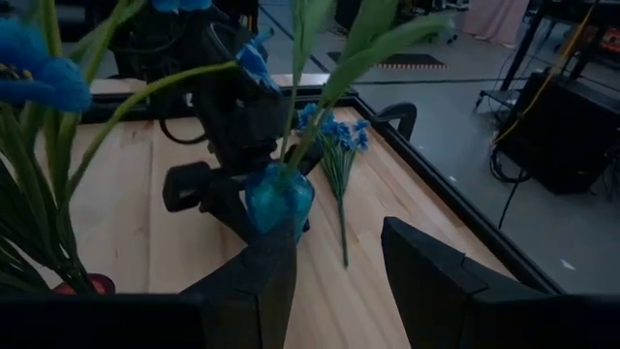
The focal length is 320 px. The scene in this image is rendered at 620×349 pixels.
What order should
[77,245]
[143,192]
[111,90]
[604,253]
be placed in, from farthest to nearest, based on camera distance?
[604,253] → [111,90] → [143,192] → [77,245]

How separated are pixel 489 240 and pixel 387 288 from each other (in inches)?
6.29

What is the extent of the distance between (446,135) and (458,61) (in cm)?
199.9

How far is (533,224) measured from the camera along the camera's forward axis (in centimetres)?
165.3

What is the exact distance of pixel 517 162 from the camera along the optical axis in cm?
207.1

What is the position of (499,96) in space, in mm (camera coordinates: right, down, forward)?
(1623, -694, 2728)

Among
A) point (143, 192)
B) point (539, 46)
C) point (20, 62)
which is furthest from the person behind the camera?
point (539, 46)

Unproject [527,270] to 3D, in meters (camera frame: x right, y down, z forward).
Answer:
(0.243, 0.107, 0.354)

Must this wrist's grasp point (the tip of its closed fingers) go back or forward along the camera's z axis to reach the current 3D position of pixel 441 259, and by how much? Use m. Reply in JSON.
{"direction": "back", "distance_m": 0.036}

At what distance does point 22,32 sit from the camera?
81 mm

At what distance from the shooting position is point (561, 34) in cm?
347.7

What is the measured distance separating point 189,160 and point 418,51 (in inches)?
161.70

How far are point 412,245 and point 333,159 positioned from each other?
0.394 m

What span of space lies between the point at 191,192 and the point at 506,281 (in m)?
0.284

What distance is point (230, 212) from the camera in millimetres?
315

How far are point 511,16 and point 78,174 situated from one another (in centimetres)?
551.2

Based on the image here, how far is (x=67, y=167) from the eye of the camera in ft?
0.456

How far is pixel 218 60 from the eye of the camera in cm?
28.6

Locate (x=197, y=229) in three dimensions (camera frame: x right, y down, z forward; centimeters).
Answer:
(-13.4, 6.1, 36.3)

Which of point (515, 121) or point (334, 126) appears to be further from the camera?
point (515, 121)

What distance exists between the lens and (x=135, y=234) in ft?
1.141

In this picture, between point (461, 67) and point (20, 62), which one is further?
point (461, 67)

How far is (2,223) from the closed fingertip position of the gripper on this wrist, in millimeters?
154

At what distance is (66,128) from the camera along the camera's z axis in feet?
0.421

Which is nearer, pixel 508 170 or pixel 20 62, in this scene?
pixel 20 62

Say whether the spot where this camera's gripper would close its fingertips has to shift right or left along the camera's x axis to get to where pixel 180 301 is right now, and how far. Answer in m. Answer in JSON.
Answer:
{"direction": "left", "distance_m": 0.025}

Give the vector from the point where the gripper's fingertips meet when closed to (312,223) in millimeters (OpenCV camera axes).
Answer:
(-11, 40, 283)
